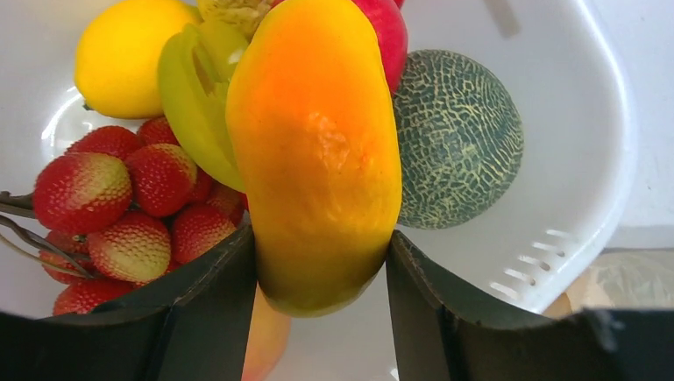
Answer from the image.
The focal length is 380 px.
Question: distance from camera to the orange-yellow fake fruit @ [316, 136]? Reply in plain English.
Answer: Depth: 10.4 cm.

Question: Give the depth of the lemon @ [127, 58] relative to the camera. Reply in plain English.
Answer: It's roughly 20.5 cm from the lens.

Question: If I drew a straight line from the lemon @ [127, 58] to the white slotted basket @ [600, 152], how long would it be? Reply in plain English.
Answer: 27.0 cm or so.

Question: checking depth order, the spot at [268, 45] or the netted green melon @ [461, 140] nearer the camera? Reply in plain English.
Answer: Closer: the spot at [268, 45]

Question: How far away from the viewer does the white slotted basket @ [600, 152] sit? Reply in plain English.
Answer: The depth is 21.6 cm.

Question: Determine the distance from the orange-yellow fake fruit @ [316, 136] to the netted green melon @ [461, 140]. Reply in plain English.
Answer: About 12.3 cm, straight-line.

